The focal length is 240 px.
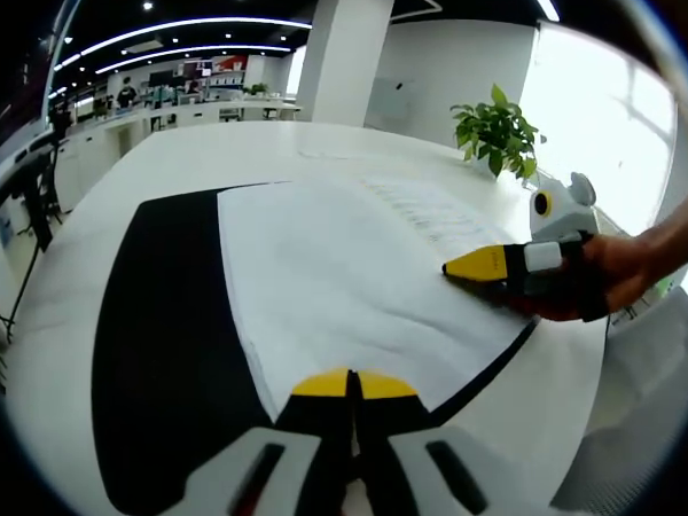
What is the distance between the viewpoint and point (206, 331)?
123mm

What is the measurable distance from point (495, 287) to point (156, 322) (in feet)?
0.885

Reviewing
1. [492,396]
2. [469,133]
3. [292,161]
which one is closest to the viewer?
[492,396]

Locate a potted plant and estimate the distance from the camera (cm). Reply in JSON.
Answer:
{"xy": [495, 132], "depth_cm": 66.3}

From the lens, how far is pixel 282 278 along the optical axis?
0.170 metres

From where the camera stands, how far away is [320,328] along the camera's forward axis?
5.53 inches

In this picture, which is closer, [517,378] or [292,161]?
[517,378]

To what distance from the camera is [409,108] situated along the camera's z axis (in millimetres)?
2681

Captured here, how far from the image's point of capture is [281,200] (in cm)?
26.6

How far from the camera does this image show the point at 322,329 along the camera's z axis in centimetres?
14.0

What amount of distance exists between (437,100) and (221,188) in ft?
9.965

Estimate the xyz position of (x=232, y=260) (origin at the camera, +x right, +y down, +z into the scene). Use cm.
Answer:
(-8.7, 0.2, 17.5)

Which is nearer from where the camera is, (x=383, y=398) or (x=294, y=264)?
(x=383, y=398)

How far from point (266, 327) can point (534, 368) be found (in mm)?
206

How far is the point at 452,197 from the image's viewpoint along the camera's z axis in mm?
395

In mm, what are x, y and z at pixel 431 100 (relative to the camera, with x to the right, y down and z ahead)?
(1072, -1960, 2387)

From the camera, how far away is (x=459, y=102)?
211.6cm

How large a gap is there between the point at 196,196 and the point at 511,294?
35.2 cm
